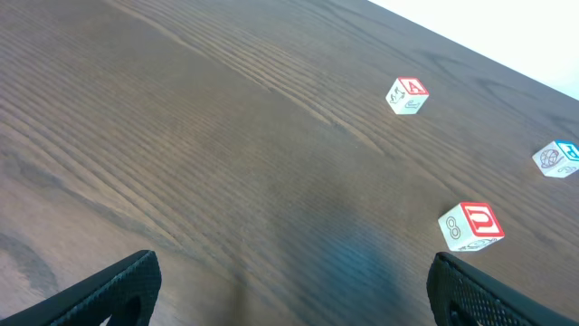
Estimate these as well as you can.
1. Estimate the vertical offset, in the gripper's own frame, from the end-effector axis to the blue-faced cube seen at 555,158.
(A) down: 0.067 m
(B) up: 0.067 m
A
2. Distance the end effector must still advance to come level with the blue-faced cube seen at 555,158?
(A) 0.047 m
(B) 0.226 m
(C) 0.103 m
B
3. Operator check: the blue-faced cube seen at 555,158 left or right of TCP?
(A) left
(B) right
B
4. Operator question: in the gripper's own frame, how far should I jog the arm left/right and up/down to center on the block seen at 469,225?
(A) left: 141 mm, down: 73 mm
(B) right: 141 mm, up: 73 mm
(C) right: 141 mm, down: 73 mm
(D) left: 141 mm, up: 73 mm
C
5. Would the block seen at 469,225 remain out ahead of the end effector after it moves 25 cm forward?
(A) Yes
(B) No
B
